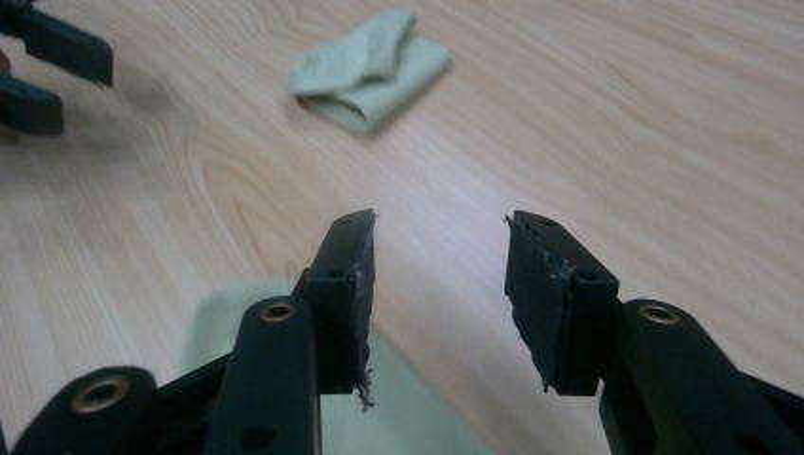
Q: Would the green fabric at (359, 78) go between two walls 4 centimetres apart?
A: no
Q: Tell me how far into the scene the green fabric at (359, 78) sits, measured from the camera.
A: roughly 22.9 centimetres
